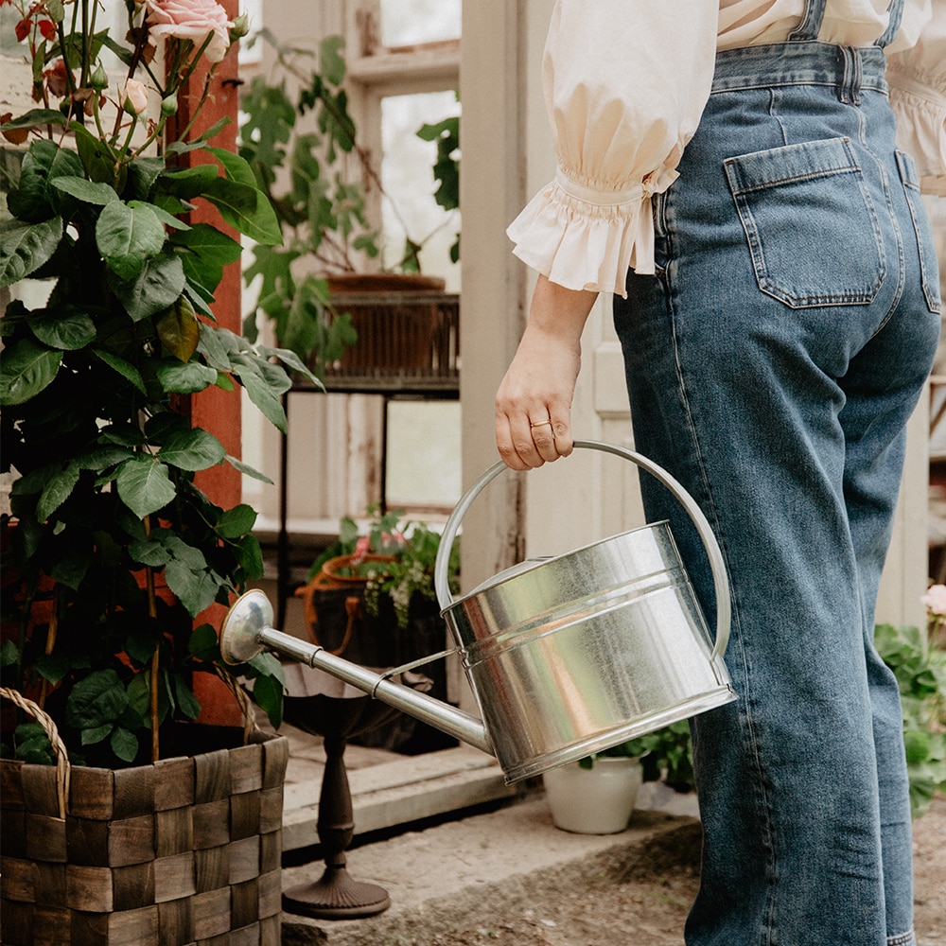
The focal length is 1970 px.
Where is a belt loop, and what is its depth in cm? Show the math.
Location: (849, 76)
Edge pixels: (849, 46), (851, 104)
Span in the image = sqrt((851 - 849)^2 + (104 - 46)^2) = 58 px
Actual span ≈ 4.8 cm
Distance = focal length * actual span / span in the image = 1970 * 4.8 / 58 = 163.0 cm
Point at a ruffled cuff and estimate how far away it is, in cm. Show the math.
Location: (587, 234)
Edge pixels: (516, 243), (652, 222)
Span in the image = sqrt((652 - 516)^2 + (243 - 222)^2) = 138 px
Actual span ≈ 11.1 cm
Distance = focal length * actual span / span in the image = 1970 * 11.1 / 138 = 158.5 cm
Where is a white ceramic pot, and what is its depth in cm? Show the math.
Location: (593, 795)
Edge pixels: (549, 806), (642, 780)
Span in the image = sqrt((642 - 549)^2 + (806 - 780)^2) = 97 px
Actual span ≈ 12.3 cm
Distance = focal length * actual span / span in the image = 1970 * 12.3 / 97 = 249.8 cm
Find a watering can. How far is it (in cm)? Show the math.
Location: (553, 641)
Edge pixels: (228, 660), (727, 626)
Span in the image = sqrt((727 - 228)^2 + (660 - 626)^2) = 500 px
Actual span ≈ 40.3 cm
Distance = focal length * actual span / span in the image = 1970 * 40.3 / 500 = 158.8 cm
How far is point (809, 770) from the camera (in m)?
1.594
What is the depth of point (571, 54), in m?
1.560
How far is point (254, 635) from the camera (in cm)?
184.9
